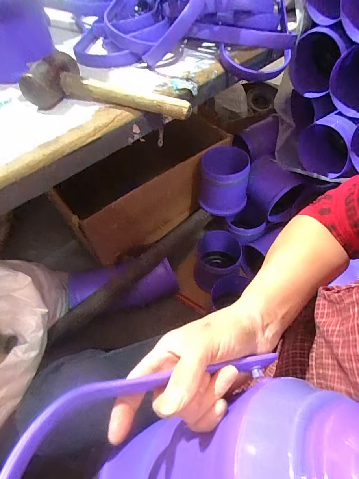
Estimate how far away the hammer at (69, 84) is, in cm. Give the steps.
Opposite edges: (21, 91), (190, 103)
Real size across the view ≈ 29.0 cm
Apparent size = √((190 − 21)² + (103 − 91)²) = 169 px
Focal length ≈ 280 px
Distance from the camera = focal length × real size ÷ apparent size = 280 × 29.0 ÷ 169 = 48.0 cm
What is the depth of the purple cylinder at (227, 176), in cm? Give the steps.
Opposite edges: (224, 145), (224, 217)
Real size across the view ≈ 22.5 cm
Apparent size = 217 − 145 = 72 px
Distance from the camera = focal length × real size ÷ apparent size = 280 × 22.5 ÷ 72 = 87.5 cm
